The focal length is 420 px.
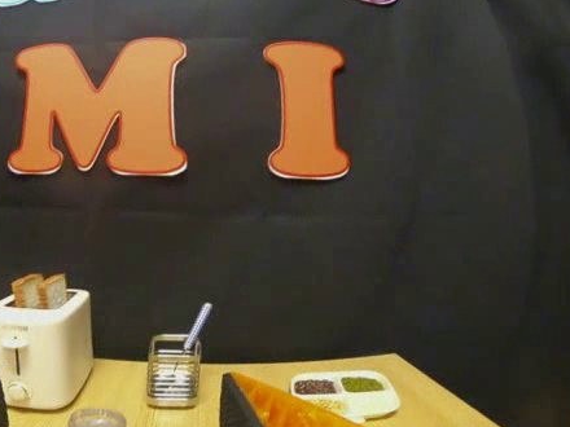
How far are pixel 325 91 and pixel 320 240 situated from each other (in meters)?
0.30

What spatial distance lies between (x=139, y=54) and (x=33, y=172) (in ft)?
1.02

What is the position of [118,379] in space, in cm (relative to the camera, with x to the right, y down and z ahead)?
(-21.3, 27.1, 51.8)

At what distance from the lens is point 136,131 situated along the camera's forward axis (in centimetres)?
66.3

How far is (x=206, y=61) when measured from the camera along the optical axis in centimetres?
69.8

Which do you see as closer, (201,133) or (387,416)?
(387,416)

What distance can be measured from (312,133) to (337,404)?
1.597 feet

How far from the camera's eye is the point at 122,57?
667 millimetres

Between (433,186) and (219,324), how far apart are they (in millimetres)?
479

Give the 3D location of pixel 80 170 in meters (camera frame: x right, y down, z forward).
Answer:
(-0.336, -0.085, 0.645)

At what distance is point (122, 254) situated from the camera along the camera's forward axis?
660 mm

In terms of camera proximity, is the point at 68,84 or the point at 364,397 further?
the point at 68,84

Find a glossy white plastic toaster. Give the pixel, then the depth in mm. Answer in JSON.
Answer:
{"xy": [39, 348], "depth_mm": 376}

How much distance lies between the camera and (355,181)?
744mm

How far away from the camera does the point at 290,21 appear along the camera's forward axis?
2.445ft

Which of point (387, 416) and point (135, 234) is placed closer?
point (387, 416)

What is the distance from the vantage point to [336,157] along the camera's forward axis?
736 millimetres

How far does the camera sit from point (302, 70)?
73.4 centimetres
